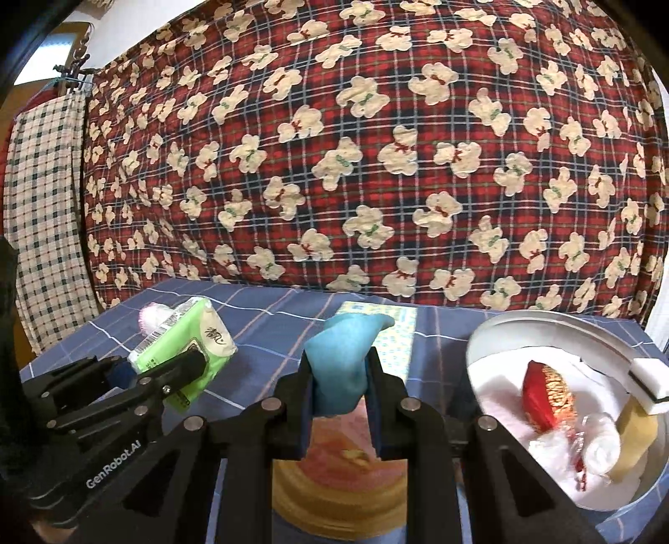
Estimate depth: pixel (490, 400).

6.5 in

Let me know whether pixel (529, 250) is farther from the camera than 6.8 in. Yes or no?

yes

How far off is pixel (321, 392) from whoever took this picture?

3.7 in

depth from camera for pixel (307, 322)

14.4 in

